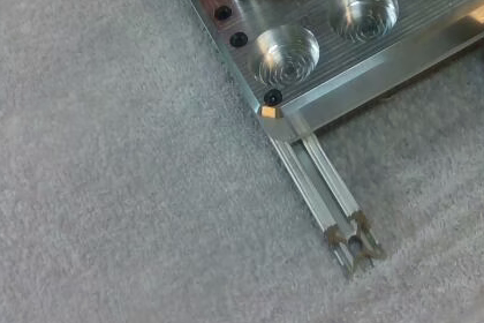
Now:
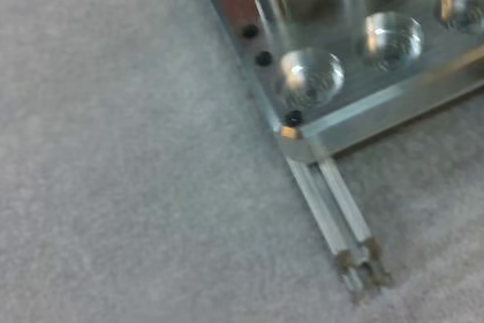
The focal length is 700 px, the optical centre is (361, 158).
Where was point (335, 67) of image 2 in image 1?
[312, 42]
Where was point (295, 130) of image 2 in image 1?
[276, 110]
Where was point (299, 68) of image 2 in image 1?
[275, 46]
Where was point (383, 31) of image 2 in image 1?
[358, 3]
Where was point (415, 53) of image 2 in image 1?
[391, 22]
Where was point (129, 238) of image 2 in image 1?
[117, 230]
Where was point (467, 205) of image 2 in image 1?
[454, 172]
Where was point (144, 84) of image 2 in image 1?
[122, 75]
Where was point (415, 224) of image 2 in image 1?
[403, 194]
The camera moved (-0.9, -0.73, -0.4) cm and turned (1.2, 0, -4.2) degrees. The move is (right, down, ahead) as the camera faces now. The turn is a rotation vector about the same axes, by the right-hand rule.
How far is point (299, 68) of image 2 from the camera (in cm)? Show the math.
Match in image 1: (275, 46)
Lens distortion: small
With the camera's turn undone = (275, 46) rotated by (-1.2, 0, 4.2) degrees = (283, 55)
Disparity in x = 283 - 299 = -16 px
Pixels from centre = 283 - 361 = -78 px
Depth = (focal length * move right - pixels from centre * move ahead) / disparity = (700 * (-0.9) - (-78) * (-0.4)) / (-16) = (-630 - 31.2) / (-16) = -661.2 / (-16) = 41.3 cm
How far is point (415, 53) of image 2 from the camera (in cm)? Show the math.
Match in image 1: (391, 22)
Lens distortion: small
With the camera's turn undone = (391, 22) rotated by (-1.2, 0, 4.2) degrees = (400, 40)
Disparity in x = 400 - 415 = -15 px
Pixels from centre = 400 - 361 = 39 px
Depth = (focal length * move right - pixels from centre * move ahead) / disparity = (700 * (-0.9) - 39 * (-0.4)) / (-15) = (-630 - (-15.6)) / (-15) = -614.4 / (-15) = 41.0 cm
